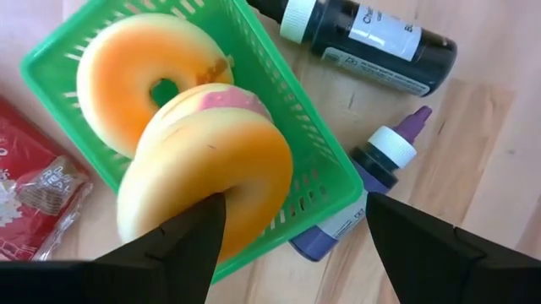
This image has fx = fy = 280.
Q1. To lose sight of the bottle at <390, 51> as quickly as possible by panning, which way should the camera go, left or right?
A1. Left.

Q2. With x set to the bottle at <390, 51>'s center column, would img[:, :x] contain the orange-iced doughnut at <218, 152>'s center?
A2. Yes.

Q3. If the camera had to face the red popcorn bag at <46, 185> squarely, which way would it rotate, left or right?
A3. Left.

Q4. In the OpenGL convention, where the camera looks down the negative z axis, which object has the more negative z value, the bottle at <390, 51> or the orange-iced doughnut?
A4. The bottle.

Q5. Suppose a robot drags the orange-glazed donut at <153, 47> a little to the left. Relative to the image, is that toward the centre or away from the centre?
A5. Away from the centre.

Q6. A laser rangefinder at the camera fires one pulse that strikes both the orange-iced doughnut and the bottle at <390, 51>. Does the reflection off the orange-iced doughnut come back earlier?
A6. Yes.

